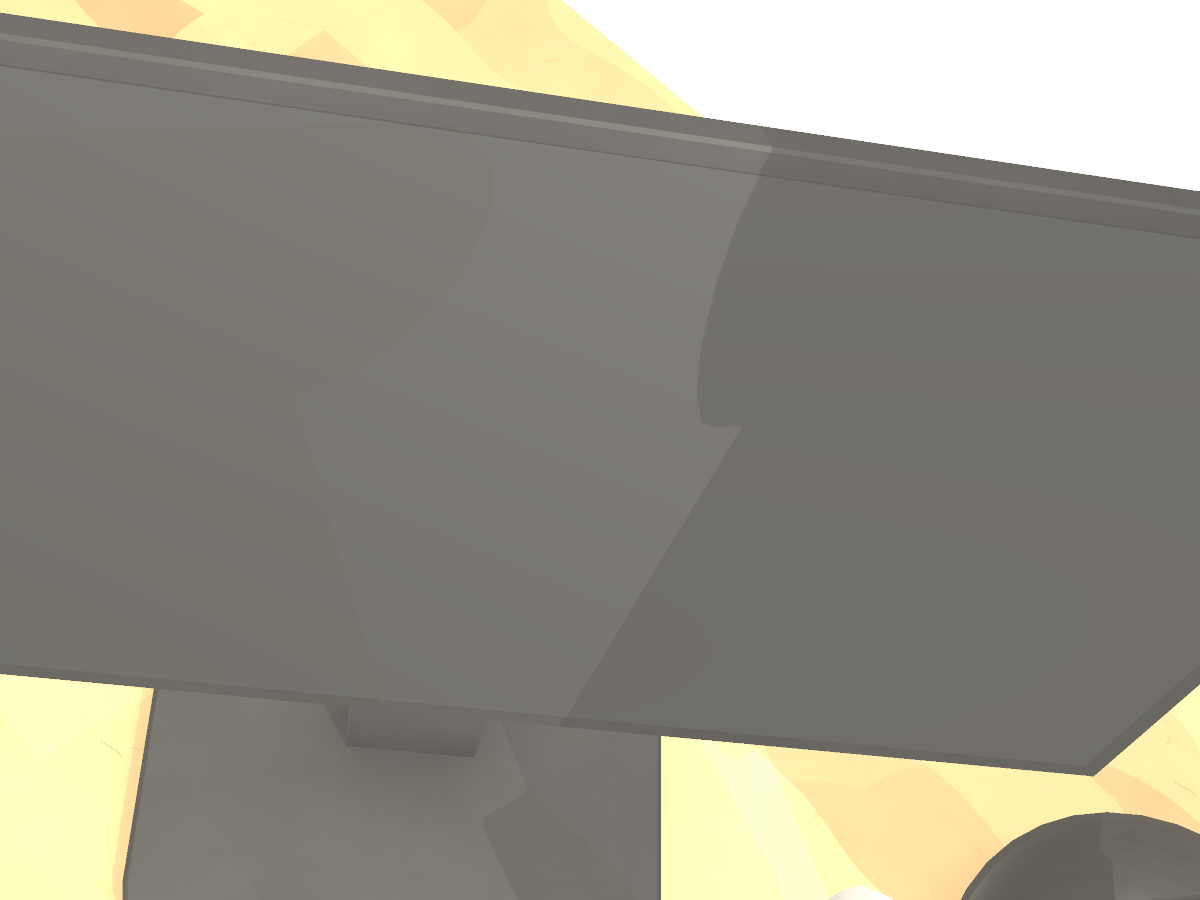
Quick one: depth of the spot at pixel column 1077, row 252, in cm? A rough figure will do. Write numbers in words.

Forty-five centimetres.

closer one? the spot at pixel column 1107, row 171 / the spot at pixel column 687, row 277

The spot at pixel column 687, row 277.

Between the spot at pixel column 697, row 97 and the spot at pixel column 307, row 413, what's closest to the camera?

The spot at pixel column 307, row 413.

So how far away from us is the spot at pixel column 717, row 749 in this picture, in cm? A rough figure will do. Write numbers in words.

Eighty centimetres.

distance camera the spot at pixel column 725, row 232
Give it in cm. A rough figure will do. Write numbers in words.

Forty-five centimetres.

